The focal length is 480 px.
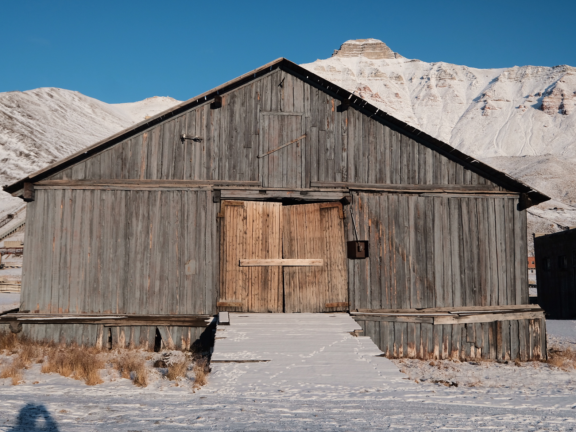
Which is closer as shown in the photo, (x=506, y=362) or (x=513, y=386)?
(x=513, y=386)

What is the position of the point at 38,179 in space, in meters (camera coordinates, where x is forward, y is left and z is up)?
(10.93, 5.68, 0.84)

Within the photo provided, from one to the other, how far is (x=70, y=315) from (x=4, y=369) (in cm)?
246

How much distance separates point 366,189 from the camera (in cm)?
1172

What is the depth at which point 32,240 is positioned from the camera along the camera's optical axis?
10.9 metres

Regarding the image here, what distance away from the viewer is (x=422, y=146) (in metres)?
12.1

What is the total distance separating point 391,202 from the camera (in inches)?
466

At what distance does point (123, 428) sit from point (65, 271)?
21.6 feet

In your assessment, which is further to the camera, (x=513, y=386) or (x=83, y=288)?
(x=83, y=288)

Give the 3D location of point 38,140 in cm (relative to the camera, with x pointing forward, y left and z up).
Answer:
(7743, 4026, 1224)

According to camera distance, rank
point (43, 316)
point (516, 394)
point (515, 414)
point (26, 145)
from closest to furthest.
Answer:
1. point (515, 414)
2. point (516, 394)
3. point (43, 316)
4. point (26, 145)

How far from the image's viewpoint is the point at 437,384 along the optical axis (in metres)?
8.45

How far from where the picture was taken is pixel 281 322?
1037 cm

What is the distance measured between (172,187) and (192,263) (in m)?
1.82

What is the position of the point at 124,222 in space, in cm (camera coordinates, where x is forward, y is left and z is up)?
(1111, 379, -15)

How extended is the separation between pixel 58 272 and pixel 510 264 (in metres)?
10.8

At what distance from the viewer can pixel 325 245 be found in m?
11.6

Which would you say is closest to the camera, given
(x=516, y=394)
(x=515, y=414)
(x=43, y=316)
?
(x=515, y=414)

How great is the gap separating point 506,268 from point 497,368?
2.53 metres

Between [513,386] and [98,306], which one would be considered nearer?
[513,386]

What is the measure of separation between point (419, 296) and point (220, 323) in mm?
4885

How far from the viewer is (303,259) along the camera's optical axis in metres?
11.5

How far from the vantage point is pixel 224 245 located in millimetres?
11291
